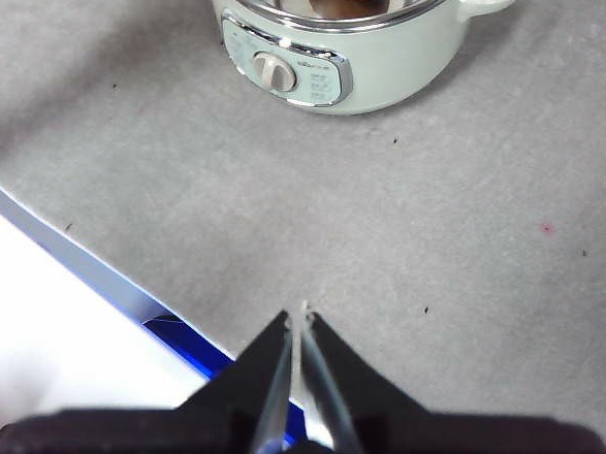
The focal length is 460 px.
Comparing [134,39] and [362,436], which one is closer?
[362,436]

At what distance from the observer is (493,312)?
16.10 inches

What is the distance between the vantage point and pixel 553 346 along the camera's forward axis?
0.397 m

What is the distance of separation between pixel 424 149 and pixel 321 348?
38.6 centimetres

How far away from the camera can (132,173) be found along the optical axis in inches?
18.51

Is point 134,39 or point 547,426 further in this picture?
point 134,39

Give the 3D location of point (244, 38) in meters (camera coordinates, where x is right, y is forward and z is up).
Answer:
(-0.048, 0.384, 0.155)

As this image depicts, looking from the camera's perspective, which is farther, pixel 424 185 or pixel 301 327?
pixel 424 185

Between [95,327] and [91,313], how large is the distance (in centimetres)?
1.5

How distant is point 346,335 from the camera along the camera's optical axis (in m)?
0.412

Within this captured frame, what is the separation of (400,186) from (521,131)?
0.130 metres

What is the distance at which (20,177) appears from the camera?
1.559ft

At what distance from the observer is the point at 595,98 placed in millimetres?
458

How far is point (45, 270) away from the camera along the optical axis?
1.482 feet

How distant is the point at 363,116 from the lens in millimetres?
472

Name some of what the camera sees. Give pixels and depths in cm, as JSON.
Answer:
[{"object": "pot", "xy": [378, 78], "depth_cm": 40.3}]

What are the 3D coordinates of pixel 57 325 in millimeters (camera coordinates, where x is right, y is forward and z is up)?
(-229, 436, -92)

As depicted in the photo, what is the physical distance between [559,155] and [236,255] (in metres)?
0.320
